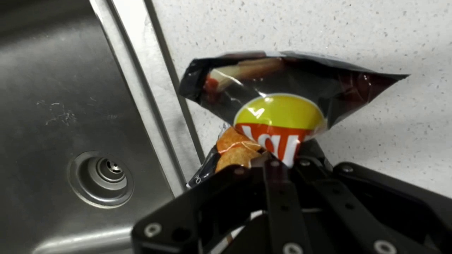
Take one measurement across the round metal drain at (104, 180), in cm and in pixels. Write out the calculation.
Real size: about 11.4 cm
Edge pixels: (69, 171), (133, 188)
Size in the image = sqrt((133 - 69)^2 + (188 - 171)^2) = 66 px
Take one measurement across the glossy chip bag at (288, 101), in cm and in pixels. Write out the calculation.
Real size: about 5.4 cm
Edge pixels: (275, 156), (300, 53)
Size in the image = sqrt((300 - 275)^2 + (156 - 53)^2) = 106 px
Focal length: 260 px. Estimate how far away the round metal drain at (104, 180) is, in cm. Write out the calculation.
Distance = focal length * real size / size in the image = 260 * 11.4 / 66 = 44.9 cm
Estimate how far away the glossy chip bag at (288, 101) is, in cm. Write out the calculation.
Distance = focal length * real size / size in the image = 260 * 5.4 / 106 = 13.2 cm
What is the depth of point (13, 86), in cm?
38.9
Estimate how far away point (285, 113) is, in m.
0.124
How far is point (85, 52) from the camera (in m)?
0.364
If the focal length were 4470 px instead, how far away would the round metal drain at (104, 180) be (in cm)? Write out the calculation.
Distance = focal length * real size / size in the image = 4470 * 11.4 / 66 = 772.1 cm
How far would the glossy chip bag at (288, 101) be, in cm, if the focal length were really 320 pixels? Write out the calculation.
Distance = focal length * real size / size in the image = 320 * 5.4 / 106 = 16.3 cm
